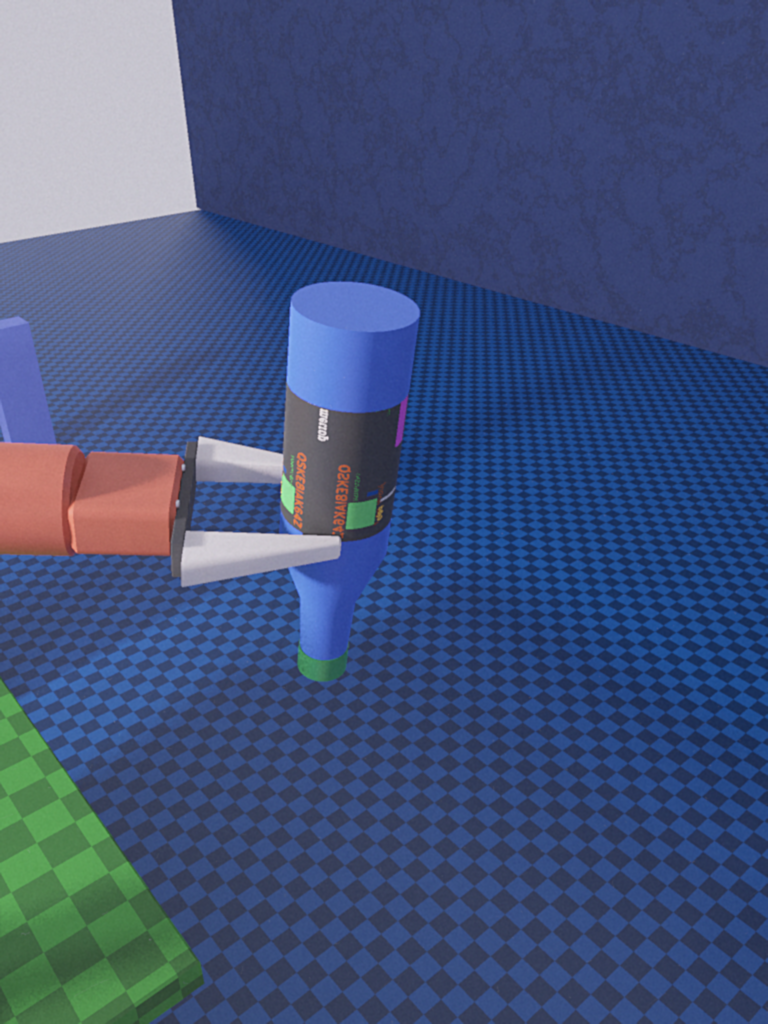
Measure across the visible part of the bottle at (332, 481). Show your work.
Real size ≈ 5.7 cm
Opposite edges: (282, 477), (395, 486)
Apparent size = √((395 - 282)² + (486 - 477)²) = 113 px
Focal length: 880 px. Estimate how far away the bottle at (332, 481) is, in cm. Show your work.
Distance from the camera = focal length · real size / apparent size = 880 · 5.7 / 113 = 44.4 cm
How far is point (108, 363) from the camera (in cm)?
337.4
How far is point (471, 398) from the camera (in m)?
3.01
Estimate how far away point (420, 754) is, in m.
1.60
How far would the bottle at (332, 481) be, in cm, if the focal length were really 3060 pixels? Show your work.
Distance from the camera = focal length · real size / apparent size = 3060 · 5.7 / 113 = 154.4 cm
